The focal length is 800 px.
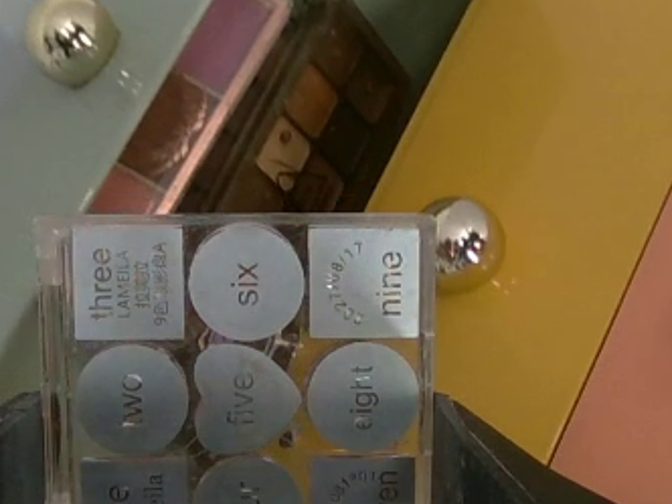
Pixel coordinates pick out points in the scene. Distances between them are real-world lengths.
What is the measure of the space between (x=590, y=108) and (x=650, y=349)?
0.218 ft

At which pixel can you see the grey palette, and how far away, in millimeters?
[235, 312], 132 millimeters

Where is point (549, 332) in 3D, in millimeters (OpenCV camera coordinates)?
(48, 19, 182)

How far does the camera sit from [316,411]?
0.438ft

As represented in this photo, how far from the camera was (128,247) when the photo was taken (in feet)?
0.428

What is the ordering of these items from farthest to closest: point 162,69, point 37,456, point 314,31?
point 314,31 → point 162,69 → point 37,456

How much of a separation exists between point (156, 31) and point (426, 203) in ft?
0.270

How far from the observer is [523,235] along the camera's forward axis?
197mm

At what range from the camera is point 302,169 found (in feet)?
0.870

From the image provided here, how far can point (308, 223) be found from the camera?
0.441 ft

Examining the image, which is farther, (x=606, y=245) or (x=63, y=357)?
(x=606, y=245)

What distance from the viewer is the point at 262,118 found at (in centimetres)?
25.1

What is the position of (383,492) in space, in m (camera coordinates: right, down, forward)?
(0.008, 0.041, 0.134)

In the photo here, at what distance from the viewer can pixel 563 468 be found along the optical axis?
0.544 ft

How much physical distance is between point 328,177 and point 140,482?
0.161 metres

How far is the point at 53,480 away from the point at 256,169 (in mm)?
141

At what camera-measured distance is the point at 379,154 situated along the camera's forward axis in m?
0.288
